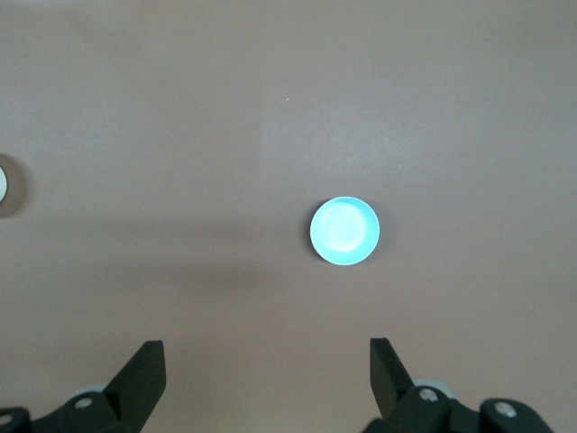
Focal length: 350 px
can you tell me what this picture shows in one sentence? a plain greyish-beige surface with a bright light-blue round object on it, part of a white round thing at the left edge, and two black gripper fingers at the bottom.
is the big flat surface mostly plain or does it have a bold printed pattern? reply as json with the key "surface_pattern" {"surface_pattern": "mostly plain"}
Tell me the distance between the camera and the point @ (3, 184). Measure in mm. Roughly is fine. 632
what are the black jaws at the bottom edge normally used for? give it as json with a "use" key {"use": "gripping and picking up objects"}
